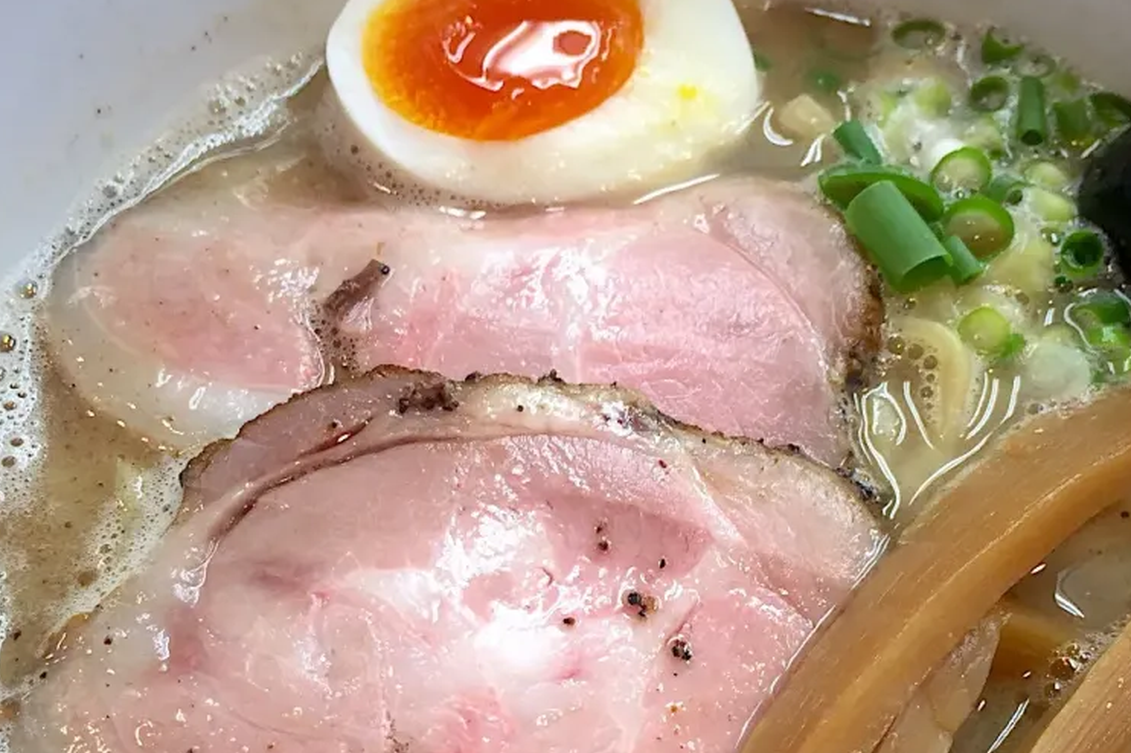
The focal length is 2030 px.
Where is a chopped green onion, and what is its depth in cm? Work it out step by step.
Location: (895, 238)
Edge pixels: (860, 192), (930, 281)
Size in the image = √((930 − 860)² + (281 − 192)²) = 113 px
Physical size ≈ 1.4 cm
Distance from the camera = focal length × physical size / size in the image = 2030 × 1.4 / 113 = 25.2 cm
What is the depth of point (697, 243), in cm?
25.4
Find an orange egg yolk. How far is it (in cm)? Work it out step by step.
Location: (505, 35)
Edge pixels: (363, 67), (639, 3)
Size in the image = √((639 − 363)² + (67 − 3)²) = 283 px
Physical size ≈ 3.7 cm
Distance from the camera = focal length × physical size / size in the image = 2030 × 3.7 / 283 = 26.5 cm
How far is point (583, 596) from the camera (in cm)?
22.1
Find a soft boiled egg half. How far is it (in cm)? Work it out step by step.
Location: (541, 54)
Edge pixels: (331, 43), (753, 66)
Size in the image = √((753 − 331)² + (66 − 43)²) = 423 px
Physical size ≈ 5.5 cm
Distance from the camera = focal length × physical size / size in the image = 2030 × 5.5 / 423 = 26.4 cm
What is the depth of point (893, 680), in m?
0.208
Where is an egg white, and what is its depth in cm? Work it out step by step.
Location: (604, 139)
Edge pixels: (331, 69), (756, 73)
Size in the image = √((756 − 331)² + (73 − 69)²) = 425 px
Physical size ≈ 5.6 cm
Distance from the camera = focal length × physical size / size in the image = 2030 × 5.6 / 425 = 26.7 cm
